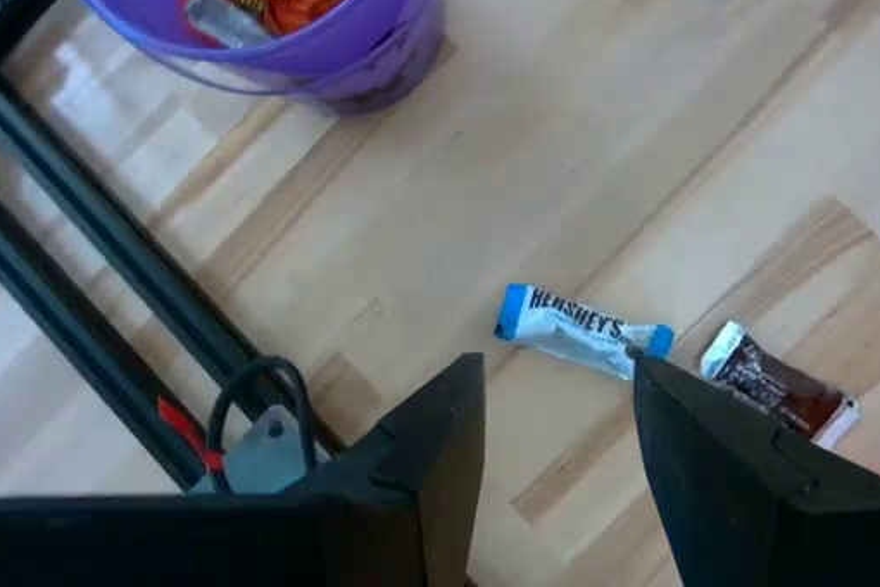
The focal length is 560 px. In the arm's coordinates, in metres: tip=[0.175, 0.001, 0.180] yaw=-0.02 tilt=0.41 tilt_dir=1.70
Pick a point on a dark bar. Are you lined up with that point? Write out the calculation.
Dark bar: at (75, 325)
Spot straight below the gripper: (554, 338)
Error right in the image: about -0.265 m
Error up in the image: about 0.006 m
Image right, in the arm's axes = (cos(yaw), sin(yaw)) = (cos(-0.02), sin(-0.02)) = (1.000, -0.020)
Image up, in the arm's axes = (-sin(yaw), cos(yaw)) = (0.020, 1.000)
Move = error right * image right + error up * image up = -0.265 * (1.000, -0.020) + 0.006 * (0.020, 1.000) = (-0.265, 0.011) m
Goal = tip + move = (0.175, 0.001) + (-0.265, 0.011) = (-0.090, 0.012) m
Distance to move = sqrt((-0.265)^2 + 0.011^2) = 0.265 m
Lined up (within 0.02 m)? 0.265 >= 0.02, so no
